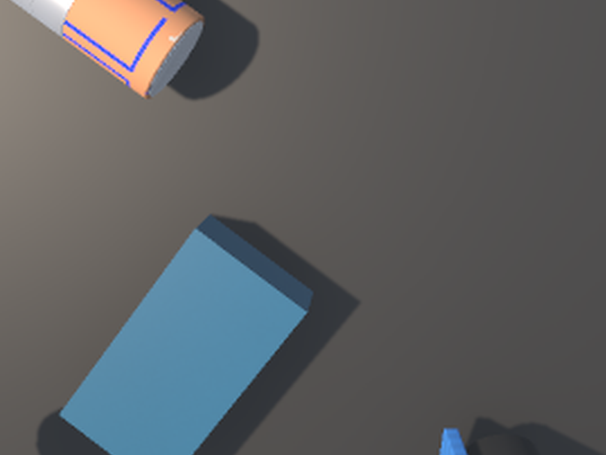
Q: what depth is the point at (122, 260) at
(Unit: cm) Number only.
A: 14.4
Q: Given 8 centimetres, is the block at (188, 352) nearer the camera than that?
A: no
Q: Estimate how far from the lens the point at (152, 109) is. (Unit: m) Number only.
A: 0.138
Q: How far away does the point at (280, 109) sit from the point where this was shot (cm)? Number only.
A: 13.7
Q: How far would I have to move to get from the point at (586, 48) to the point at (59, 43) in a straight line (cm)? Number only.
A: 7.7
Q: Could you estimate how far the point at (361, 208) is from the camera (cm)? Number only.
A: 13.9
